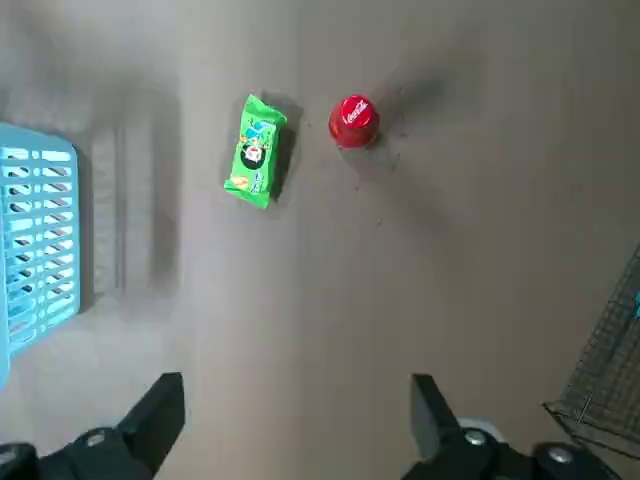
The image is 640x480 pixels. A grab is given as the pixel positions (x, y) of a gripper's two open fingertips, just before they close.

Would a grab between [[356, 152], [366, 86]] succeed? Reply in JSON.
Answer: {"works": true}

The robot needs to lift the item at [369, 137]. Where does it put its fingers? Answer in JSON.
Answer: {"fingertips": [[326, 116], [383, 129]]}

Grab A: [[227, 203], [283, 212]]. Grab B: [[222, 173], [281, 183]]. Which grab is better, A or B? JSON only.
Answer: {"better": "B", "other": "slips"}

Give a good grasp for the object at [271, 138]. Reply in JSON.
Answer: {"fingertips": [[233, 145], [285, 161]]}

